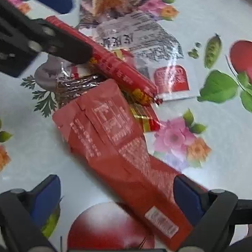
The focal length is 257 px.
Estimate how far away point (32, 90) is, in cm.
22.9
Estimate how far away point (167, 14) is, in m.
0.283
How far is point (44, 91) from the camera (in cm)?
22.9
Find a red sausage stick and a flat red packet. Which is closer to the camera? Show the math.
Red sausage stick: at (113, 63), depth ~ 21.7 cm
Flat red packet: at (122, 160), depth ~ 18.6 cm
Depths: 18.6 < 21.7
Closer: flat red packet
